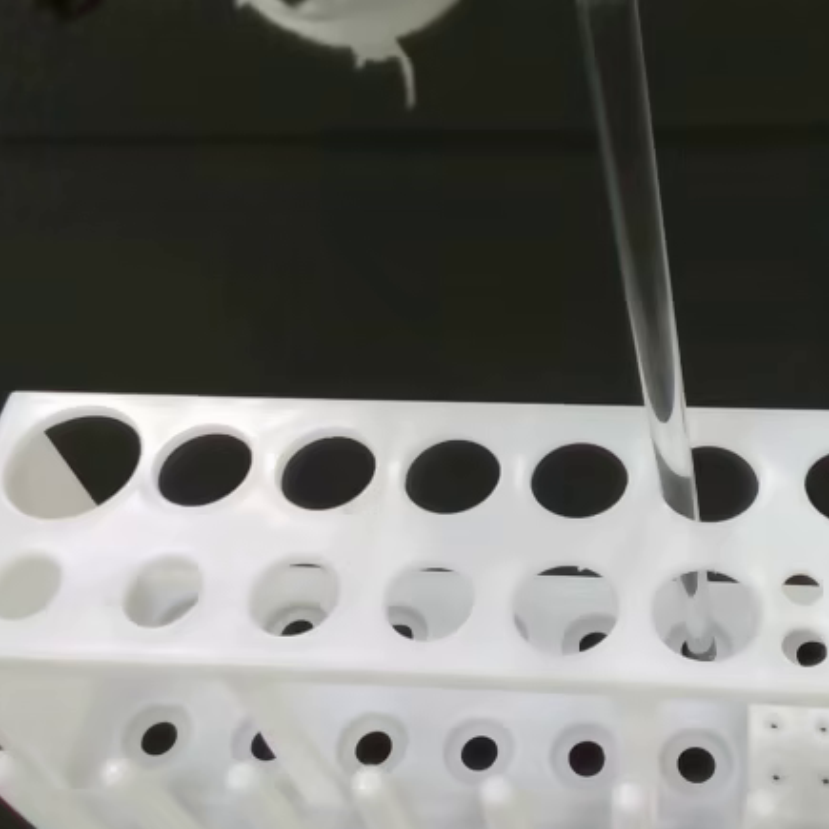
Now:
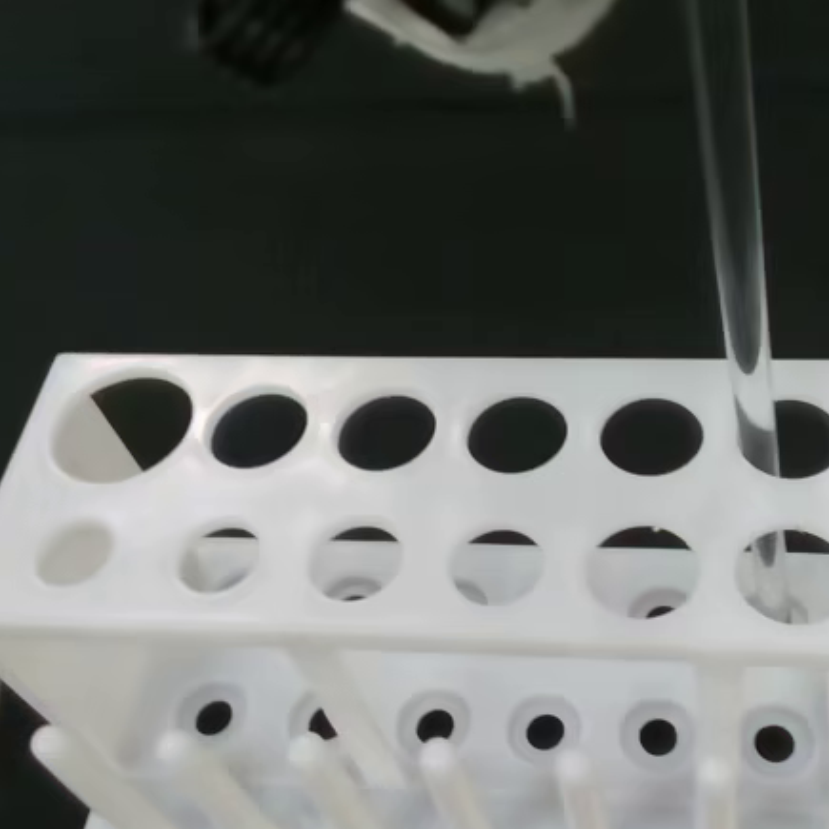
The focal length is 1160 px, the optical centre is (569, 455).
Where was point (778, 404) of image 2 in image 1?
[696, 451]
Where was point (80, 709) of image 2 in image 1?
[29, 732]
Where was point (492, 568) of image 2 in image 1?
[434, 595]
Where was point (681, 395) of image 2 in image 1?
[607, 440]
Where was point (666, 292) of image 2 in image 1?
[606, 325]
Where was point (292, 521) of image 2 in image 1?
[235, 557]
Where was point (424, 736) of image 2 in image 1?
[361, 758]
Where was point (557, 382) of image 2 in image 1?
[492, 426]
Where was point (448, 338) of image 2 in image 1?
[395, 366]
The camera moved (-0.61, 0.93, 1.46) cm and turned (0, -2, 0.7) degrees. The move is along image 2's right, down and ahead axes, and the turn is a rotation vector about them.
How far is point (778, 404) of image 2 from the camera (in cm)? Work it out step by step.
Match in image 1: (696, 451)
Lens distortion: small
Corrected for the turn = (696, 451) rotated by (0, 2, -0.7) degrees = (737, 449)
Disparity in y = 449 - 404 = 45 px
Pixels from centre = 449 - 455 = -6 px
Depth = (focal length * move down - pixels from centre * move ahead) / disparity = (1160 * 0.93 - (-6) * 1.46) / 45 = (1078.8 - (-8.76)) / 45 = 1087.56 / 45 = 24.2 cm
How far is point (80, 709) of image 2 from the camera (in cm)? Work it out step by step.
Match in image 1: (29, 732)
Lens distortion: small
Corrected for the turn = (29, 732) rotated by (0, 2, -0.7) degrees = (81, 734)
Disparity in y = 734 - 709 = 25 px
Pixels from centre = 734 - 455 = 279 px
Depth = (focal length * move down - pixels from centre * move ahead) / disparity = (1160 * 0.93 - 279 * 1.46) / 25 = (1078.8 - 407.34) / 25 = 671.46 / 25 = 26.9 cm
